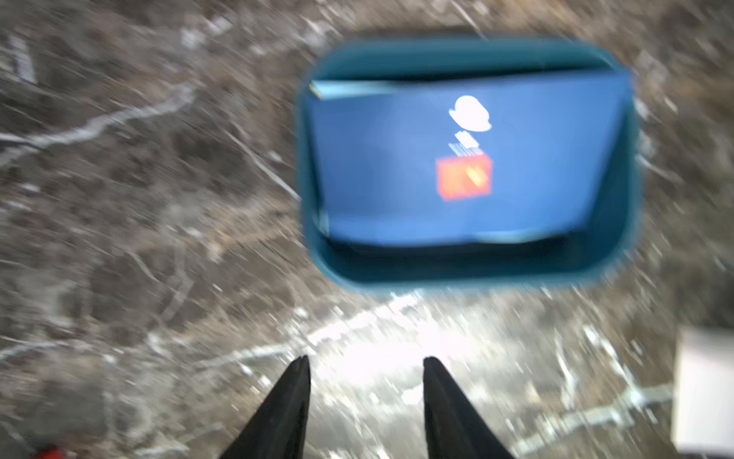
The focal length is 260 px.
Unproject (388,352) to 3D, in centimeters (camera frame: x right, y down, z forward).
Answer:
(2.7, 11.5, 24.5)

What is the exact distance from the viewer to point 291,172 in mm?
240

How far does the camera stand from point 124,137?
9.22 inches

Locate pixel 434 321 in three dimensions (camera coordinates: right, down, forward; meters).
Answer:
(0.071, 0.089, 0.247)

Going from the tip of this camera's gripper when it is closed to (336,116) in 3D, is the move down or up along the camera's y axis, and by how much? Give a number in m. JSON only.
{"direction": "up", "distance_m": 0.120}

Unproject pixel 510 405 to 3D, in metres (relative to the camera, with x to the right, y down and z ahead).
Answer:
(0.146, 0.166, 0.250)

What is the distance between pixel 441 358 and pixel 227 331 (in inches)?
8.03

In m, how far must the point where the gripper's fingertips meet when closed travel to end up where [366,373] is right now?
0.171

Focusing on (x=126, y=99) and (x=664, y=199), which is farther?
(x=664, y=199)

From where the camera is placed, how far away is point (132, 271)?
236 mm

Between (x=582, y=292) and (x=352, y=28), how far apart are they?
32.6 centimetres

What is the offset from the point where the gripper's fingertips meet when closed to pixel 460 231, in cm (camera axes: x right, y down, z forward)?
(7.9, -4.4, 11.1)

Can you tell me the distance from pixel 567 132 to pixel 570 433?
0.270 m

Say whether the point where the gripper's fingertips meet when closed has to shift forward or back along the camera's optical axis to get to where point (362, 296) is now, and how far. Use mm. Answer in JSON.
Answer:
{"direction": "forward", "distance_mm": 149}

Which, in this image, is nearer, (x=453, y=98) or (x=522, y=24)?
(x=453, y=98)

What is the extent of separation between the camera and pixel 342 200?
0.197m

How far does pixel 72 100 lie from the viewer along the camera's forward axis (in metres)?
0.232

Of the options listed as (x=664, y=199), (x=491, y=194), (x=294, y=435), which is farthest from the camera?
(x=664, y=199)

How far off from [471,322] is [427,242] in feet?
0.322

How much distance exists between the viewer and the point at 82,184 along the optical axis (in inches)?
9.18

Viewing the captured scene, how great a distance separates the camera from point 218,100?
0.237 metres

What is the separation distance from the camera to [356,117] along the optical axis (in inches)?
7.06

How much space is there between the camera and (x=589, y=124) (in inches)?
7.13

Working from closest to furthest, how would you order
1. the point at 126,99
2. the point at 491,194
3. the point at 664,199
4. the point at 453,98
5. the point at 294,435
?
the point at 294,435, the point at 453,98, the point at 491,194, the point at 126,99, the point at 664,199

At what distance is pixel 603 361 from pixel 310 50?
400mm

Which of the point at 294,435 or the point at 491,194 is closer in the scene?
the point at 294,435

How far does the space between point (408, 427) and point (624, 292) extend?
246mm
